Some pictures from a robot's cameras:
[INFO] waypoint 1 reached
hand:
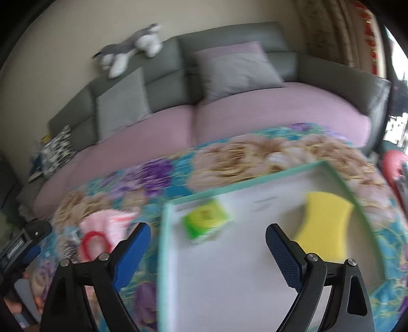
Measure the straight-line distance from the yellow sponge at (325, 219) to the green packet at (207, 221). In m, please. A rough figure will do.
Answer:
0.16 meters
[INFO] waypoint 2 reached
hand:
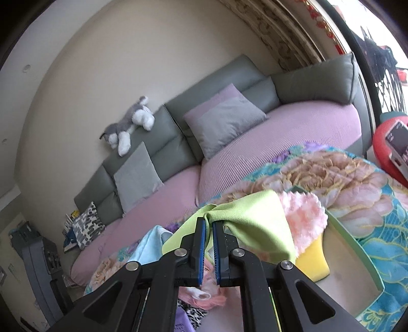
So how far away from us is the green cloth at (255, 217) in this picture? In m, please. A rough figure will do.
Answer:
0.11 meters
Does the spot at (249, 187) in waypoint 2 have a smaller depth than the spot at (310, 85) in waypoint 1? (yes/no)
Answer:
yes
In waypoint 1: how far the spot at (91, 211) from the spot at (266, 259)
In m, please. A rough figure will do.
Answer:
0.44 meters
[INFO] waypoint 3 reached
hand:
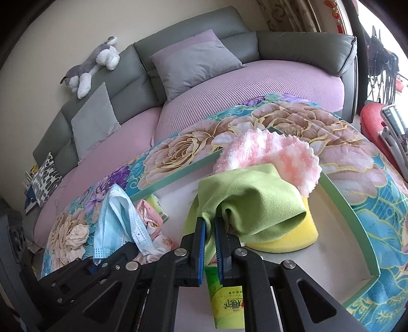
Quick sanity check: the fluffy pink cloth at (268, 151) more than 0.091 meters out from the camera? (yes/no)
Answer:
yes
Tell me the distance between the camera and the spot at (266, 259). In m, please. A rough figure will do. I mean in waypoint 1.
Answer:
0.17 meters
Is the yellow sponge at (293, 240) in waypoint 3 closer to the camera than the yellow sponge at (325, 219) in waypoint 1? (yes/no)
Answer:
yes
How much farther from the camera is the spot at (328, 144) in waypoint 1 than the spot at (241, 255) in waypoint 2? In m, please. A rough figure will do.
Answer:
0.20 meters
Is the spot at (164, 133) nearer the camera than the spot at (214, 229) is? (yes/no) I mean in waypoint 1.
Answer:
no
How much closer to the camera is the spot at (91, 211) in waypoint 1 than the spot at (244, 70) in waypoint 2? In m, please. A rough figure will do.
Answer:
0.58 meters
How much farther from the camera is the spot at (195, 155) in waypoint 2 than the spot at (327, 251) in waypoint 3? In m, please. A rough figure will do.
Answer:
0.93 meters
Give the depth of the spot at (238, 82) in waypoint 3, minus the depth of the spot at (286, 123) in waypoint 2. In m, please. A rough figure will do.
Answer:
-0.08 meters
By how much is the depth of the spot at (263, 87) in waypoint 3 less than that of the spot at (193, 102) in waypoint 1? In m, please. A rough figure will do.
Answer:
0.49 meters
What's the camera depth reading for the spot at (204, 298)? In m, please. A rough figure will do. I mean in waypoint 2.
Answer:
0.17 meters
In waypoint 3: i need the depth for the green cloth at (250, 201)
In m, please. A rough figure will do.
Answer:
0.10 meters
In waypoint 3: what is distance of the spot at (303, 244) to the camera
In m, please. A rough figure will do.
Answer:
0.11 meters
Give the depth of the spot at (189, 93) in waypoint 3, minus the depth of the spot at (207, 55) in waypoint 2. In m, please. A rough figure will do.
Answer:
-0.47 meters
